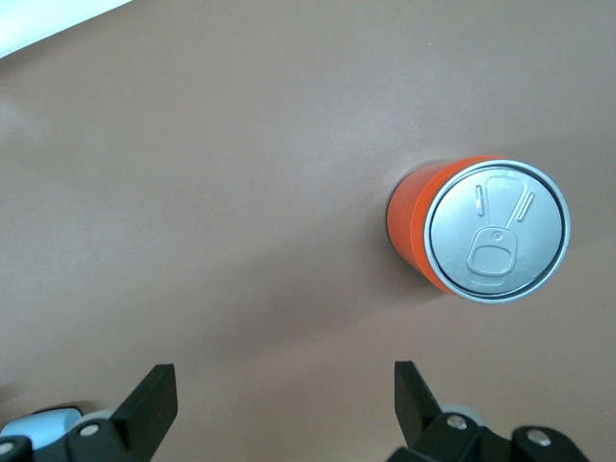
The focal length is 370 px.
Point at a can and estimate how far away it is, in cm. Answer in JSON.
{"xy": [479, 221], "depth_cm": 42.0}
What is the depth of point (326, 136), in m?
0.607
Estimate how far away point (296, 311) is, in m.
0.650
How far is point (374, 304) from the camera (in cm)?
64.3
